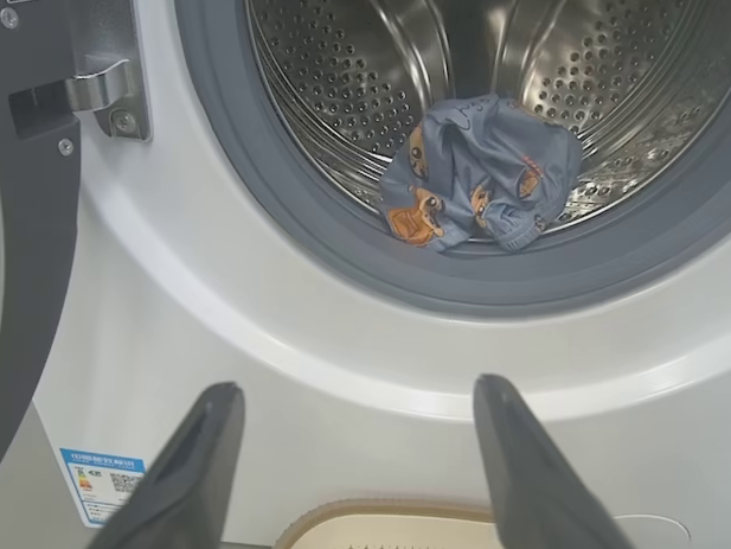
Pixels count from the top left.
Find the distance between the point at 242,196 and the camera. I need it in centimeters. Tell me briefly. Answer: The distance between the lens and the point at 242,196 is 31.7 cm.
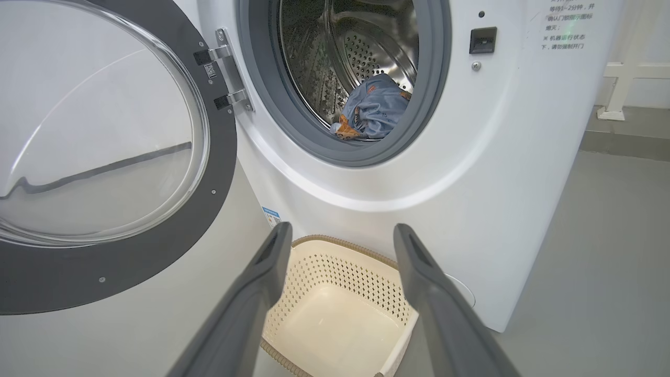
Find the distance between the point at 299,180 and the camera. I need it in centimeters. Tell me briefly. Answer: The distance between the lens and the point at 299,180 is 49.9 cm.
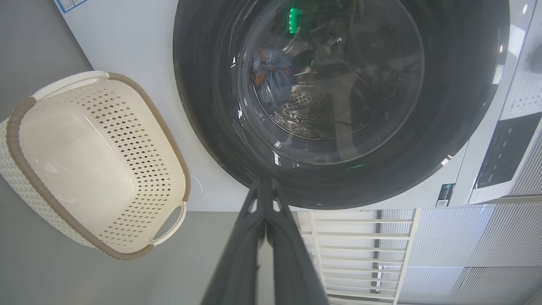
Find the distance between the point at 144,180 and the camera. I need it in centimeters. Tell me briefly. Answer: The distance between the lens and the point at 144,180 is 46.9 cm.
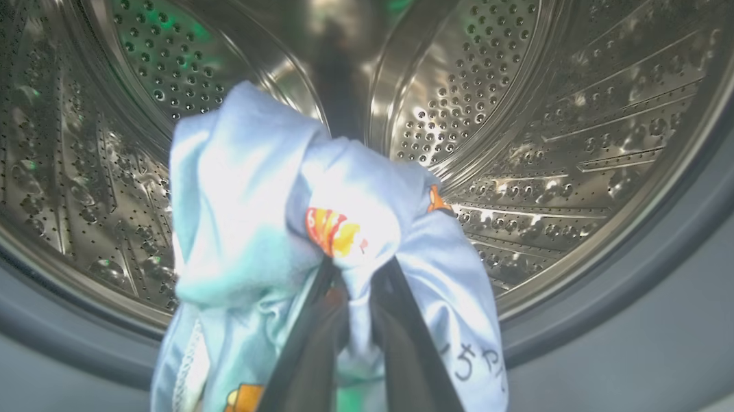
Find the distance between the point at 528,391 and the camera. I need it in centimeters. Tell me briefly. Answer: The distance between the lens and the point at 528,391 is 15.5 cm.
